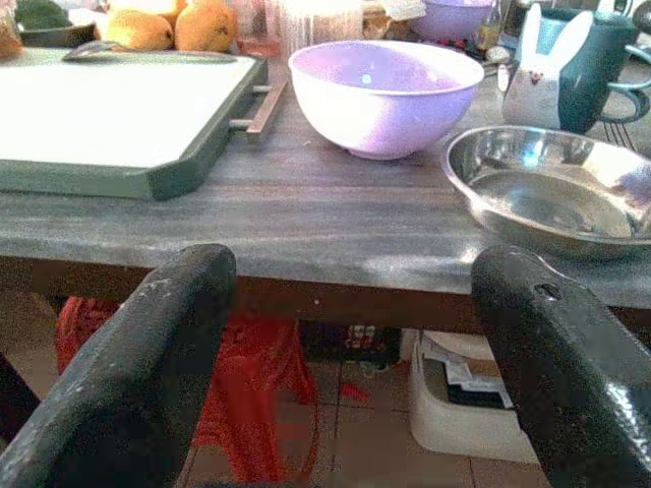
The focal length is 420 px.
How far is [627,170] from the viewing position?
0.874 feet

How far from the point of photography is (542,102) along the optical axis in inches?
12.56

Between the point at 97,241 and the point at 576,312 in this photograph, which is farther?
the point at 97,241

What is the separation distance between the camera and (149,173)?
0.25m

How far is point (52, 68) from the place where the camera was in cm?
41.7

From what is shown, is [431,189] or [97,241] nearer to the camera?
[97,241]

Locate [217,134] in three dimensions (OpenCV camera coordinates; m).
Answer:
(-0.086, -0.080, 0.308)

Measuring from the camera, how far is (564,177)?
11.27 inches

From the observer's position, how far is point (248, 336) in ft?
1.64

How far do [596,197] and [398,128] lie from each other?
0.14 metres

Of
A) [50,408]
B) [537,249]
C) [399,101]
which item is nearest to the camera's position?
[50,408]

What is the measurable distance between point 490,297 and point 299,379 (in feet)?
2.48

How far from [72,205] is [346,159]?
0.619 ft

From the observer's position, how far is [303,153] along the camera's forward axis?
0.32 meters

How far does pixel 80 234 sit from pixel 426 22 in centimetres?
55.9

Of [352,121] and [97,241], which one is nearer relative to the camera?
[97,241]

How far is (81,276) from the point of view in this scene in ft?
0.80

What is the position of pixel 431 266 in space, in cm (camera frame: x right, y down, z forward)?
(5.5, 1.4, 22.3)

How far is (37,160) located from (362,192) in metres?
0.21

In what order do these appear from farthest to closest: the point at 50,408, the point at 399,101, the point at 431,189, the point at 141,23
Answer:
the point at 141,23, the point at 431,189, the point at 399,101, the point at 50,408

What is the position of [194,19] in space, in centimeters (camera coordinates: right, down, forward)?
(-16.7, -27.0, 49.7)

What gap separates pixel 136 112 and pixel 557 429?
35.2cm

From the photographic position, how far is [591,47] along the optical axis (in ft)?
0.94
